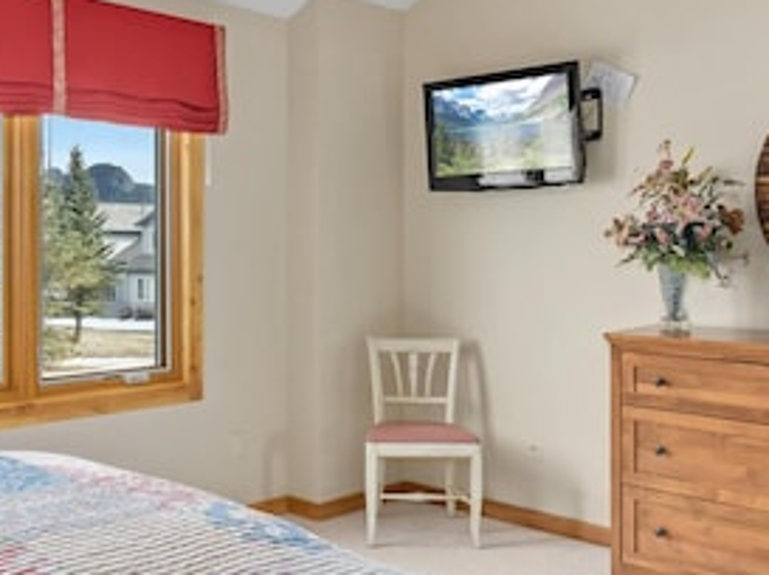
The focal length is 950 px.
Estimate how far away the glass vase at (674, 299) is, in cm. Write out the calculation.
Opposite edges: (672, 266), (674, 333)
Physical size ≈ 25.4 cm
Apparent size = √((674 - 672)² + (333 - 266)²) = 67 px
Depth = focal length × physical size / apparent size = 950 × 25.4 / 67 = 360.1 cm
